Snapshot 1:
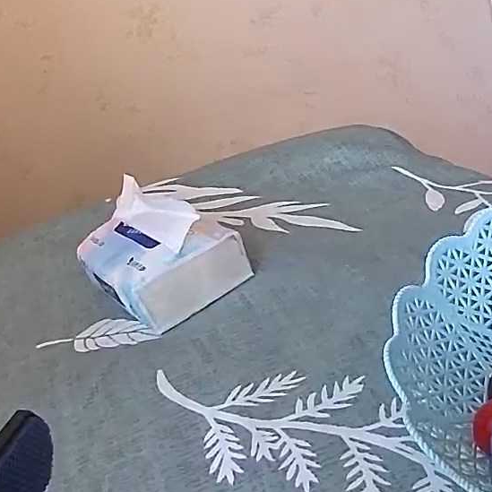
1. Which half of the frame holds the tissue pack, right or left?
left
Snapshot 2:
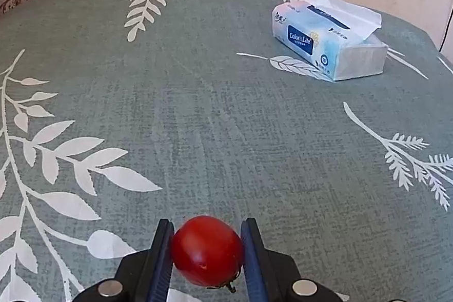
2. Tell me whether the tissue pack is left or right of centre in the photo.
right
